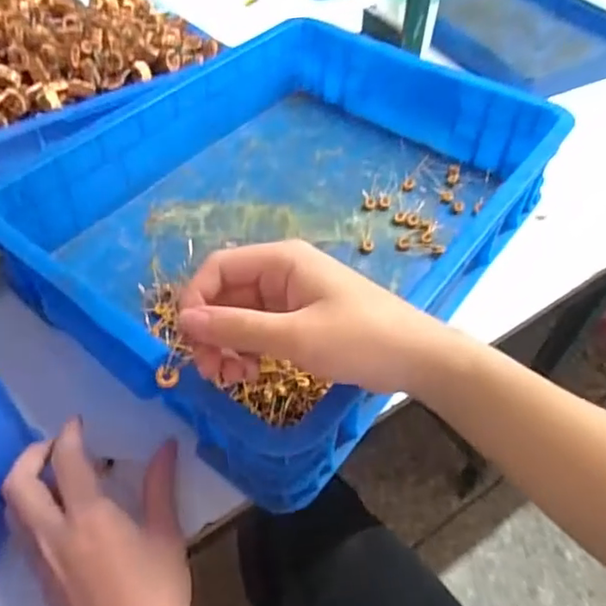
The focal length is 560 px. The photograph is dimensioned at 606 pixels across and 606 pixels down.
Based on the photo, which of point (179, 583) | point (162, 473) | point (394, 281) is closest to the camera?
point (179, 583)

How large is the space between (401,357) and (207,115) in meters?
0.39

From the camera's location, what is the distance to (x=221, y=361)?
0.30m

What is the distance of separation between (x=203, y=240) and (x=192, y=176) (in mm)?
91

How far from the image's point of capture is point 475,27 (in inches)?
30.48

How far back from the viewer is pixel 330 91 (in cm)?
64.7

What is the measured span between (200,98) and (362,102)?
19.0 centimetres

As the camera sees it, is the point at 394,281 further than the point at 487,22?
No

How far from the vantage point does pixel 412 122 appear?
60.9 cm

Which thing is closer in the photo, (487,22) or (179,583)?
(179,583)

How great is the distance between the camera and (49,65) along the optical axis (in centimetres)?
57.6

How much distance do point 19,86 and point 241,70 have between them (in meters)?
0.23

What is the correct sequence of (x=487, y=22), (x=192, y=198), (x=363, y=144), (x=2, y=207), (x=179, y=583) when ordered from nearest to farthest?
1. (x=179, y=583)
2. (x=2, y=207)
3. (x=192, y=198)
4. (x=363, y=144)
5. (x=487, y=22)

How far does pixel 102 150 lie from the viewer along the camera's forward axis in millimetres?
482

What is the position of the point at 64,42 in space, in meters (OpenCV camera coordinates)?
(-0.262, -0.286, 0.588)

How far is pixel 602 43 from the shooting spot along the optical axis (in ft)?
2.41

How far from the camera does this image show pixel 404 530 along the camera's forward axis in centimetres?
109.6

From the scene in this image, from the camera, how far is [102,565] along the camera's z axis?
301 mm

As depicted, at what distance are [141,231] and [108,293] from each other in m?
0.08

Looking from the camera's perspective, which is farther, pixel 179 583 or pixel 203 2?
pixel 203 2

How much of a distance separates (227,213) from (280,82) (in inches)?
7.86

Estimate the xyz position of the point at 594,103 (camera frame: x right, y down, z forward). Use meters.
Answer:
(0.434, -0.298, 0.840)

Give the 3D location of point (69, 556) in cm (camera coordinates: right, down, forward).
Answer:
(-12.4, 13.4, 30.4)
